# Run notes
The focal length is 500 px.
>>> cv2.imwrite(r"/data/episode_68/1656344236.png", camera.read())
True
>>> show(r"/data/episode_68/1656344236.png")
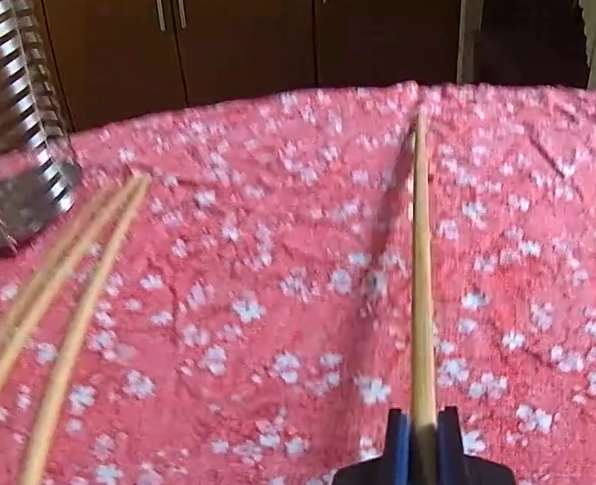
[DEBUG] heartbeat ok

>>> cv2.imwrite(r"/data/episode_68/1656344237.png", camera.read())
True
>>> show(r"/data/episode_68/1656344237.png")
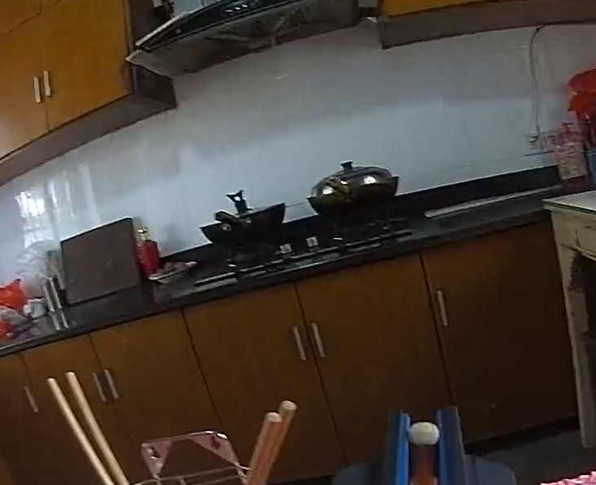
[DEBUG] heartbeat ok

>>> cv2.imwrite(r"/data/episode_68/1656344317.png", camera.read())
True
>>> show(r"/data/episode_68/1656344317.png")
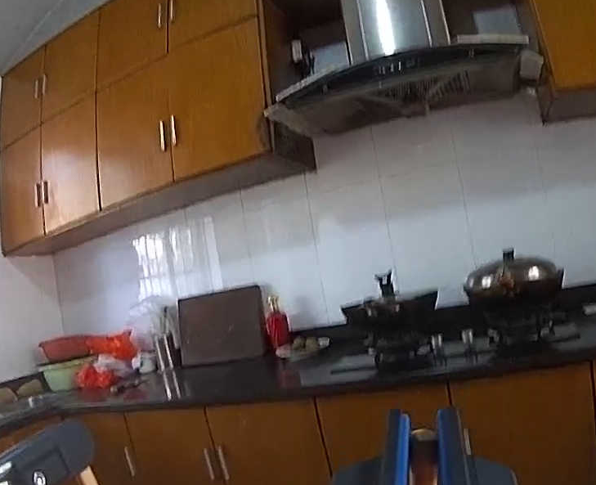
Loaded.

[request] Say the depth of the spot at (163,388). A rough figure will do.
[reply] roughly 1.71 metres
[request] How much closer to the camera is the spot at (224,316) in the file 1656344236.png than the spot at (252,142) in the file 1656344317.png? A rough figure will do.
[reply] 1.43 metres
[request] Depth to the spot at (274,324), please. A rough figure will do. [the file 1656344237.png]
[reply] roughly 1.45 metres
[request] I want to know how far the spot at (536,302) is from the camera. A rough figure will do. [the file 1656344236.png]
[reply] roughly 0.18 metres
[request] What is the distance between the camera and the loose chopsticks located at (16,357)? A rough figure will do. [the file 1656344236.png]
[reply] roughly 0.19 metres
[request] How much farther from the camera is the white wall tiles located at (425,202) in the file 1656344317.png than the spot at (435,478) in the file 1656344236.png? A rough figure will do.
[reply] 1.64 metres
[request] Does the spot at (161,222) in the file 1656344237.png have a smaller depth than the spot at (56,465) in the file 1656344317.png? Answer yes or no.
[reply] no
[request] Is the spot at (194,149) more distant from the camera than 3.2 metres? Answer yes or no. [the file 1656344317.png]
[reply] no
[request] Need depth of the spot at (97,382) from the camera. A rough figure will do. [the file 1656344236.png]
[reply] roughly 0.18 metres
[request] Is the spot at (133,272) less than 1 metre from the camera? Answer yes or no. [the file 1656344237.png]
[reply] no
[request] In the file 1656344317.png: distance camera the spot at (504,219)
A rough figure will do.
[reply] roughly 1.63 metres
